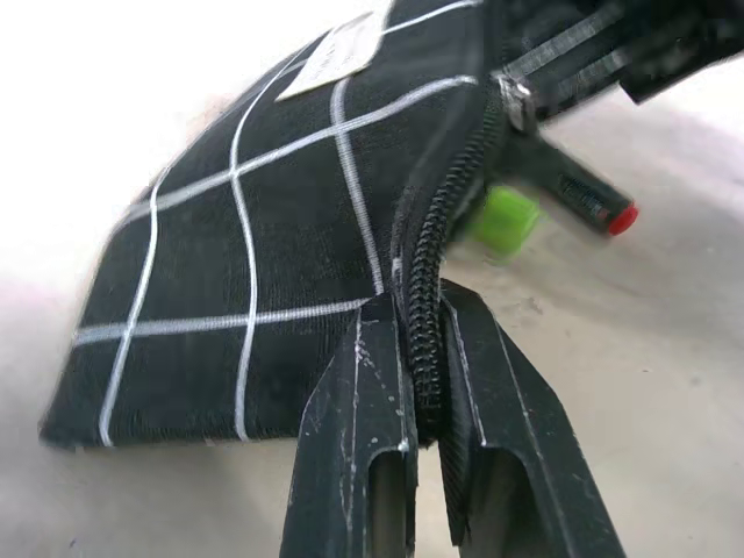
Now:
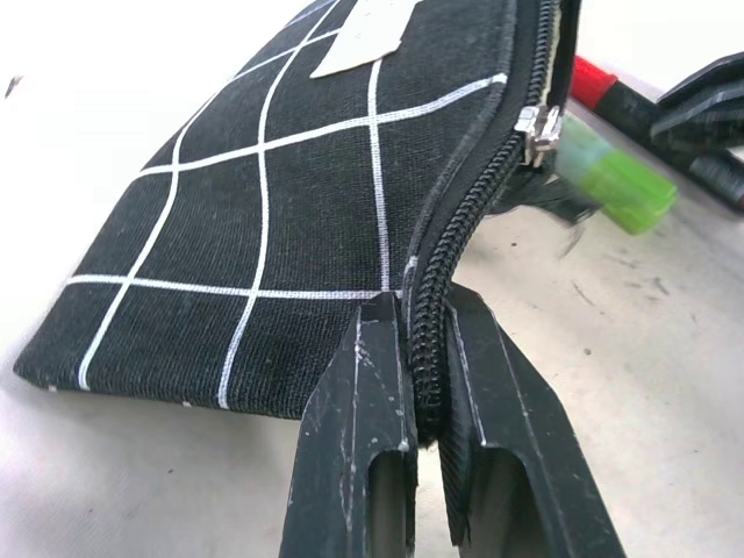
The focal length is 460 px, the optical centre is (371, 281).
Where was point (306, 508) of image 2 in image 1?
on the gripper
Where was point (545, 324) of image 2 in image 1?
hidden
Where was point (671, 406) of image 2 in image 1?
[598, 380]
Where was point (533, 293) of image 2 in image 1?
hidden
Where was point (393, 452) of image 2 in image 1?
on the gripper
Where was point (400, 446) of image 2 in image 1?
on the gripper
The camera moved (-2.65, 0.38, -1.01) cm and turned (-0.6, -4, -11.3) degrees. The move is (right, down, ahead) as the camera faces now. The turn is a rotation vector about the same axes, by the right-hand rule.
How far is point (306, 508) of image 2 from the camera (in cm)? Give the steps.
Match in image 1: it moves with the camera, so can't triangulate
Estimated depth ≈ 5.5 cm
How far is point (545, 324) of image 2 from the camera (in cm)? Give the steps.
Match in image 1: hidden, so can't triangulate
Estimated depth ≈ 16.8 cm
